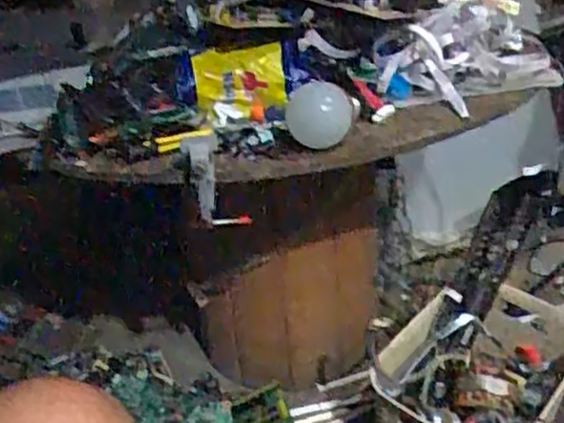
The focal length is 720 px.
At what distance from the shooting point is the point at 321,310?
3.325ft

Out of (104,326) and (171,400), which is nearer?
(171,400)

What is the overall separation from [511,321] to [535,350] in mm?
59

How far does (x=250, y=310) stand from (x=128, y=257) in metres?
0.22

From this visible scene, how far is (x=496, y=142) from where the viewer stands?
123.4 centimetres

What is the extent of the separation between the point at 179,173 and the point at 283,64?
175mm

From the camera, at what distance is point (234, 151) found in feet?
2.29

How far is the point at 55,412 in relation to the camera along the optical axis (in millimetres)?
427

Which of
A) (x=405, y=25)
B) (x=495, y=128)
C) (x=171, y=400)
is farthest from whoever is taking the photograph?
(x=495, y=128)

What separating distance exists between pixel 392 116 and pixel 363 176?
557mm

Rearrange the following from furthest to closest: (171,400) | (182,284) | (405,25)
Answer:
(182,284) > (171,400) > (405,25)

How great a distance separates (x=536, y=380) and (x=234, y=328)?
0.43m

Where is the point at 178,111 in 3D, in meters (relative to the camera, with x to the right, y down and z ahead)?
(-0.110, -0.107, 0.764)

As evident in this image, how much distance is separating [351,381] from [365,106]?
0.48 meters

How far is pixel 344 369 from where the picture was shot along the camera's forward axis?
1.08m

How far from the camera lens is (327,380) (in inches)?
42.54

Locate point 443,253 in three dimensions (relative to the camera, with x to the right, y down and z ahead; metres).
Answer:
(0.303, 0.079, 1.361)

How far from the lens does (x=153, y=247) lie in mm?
1041

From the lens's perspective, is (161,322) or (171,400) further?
(161,322)

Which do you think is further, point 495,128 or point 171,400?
point 495,128

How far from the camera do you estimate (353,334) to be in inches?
41.07

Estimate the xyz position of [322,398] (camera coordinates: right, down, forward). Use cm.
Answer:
(5.9, 27.5, 105.7)

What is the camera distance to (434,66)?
0.78 m
